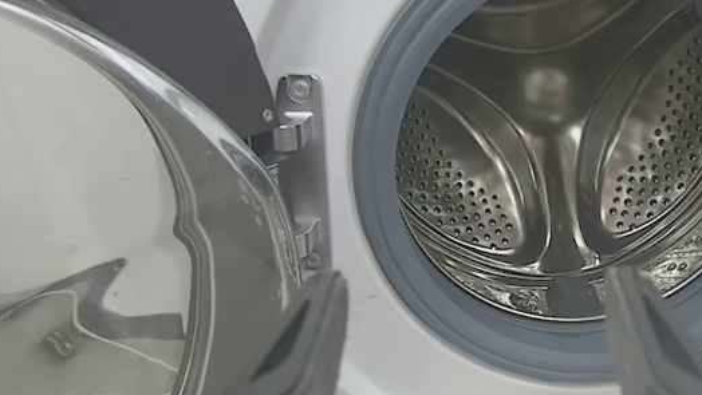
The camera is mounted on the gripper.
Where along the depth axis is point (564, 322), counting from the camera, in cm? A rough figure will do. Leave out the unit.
50
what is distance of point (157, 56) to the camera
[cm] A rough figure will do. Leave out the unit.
34
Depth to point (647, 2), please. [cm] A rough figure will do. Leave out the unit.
72
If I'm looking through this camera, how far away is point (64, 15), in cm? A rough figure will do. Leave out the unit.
28
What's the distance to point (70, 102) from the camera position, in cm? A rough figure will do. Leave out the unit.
29
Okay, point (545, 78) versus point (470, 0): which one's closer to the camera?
point (470, 0)
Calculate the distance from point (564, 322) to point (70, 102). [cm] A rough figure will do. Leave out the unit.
38
